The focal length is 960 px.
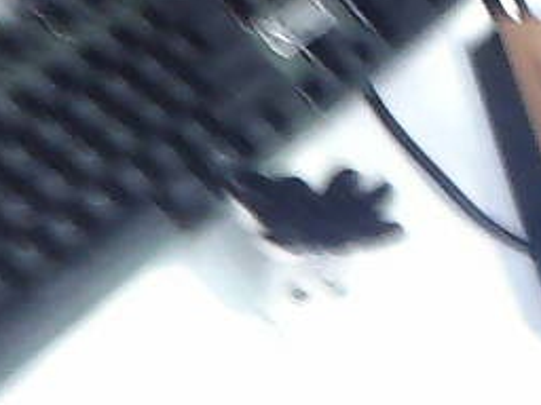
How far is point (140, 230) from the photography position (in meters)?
0.422

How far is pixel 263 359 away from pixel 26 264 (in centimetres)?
12.1

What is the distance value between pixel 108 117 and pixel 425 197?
18.5cm

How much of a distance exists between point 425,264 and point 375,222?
0.075m

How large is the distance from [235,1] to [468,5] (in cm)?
18.3

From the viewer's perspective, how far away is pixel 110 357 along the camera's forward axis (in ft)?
1.424

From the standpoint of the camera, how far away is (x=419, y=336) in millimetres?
488

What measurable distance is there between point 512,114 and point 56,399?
0.289 metres

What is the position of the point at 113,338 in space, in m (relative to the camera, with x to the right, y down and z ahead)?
(-0.070, 0.060, 0.438)

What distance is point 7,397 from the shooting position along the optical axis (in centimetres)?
41.4

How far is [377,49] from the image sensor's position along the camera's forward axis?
0.503m

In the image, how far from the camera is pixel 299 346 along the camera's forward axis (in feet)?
1.525

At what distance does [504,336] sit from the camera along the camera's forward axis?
503mm

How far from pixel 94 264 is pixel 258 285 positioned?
0.302 feet

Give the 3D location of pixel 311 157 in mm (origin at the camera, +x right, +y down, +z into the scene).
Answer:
(22, -24, 510)

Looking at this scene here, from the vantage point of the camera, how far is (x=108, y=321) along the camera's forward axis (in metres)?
0.440

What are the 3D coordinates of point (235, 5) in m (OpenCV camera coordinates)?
(-0.018, -0.100, 0.478)

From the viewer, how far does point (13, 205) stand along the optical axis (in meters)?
0.405
